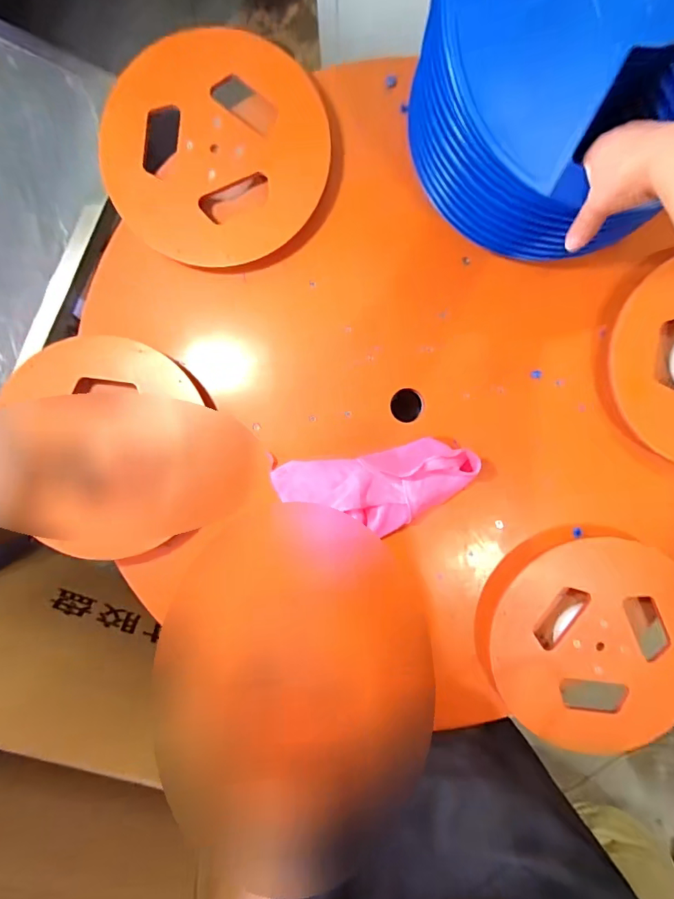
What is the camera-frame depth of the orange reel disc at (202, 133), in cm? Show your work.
Edge pixels: (214, 27), (214, 270)
True size across the view: about 29.7 cm
Size in the image = 270 - 27 = 243 px
Focal length: about 480 px
Distance from the camera = focal length * true size / size in the image = 480 * 29.7 / 243 = 58.7 cm
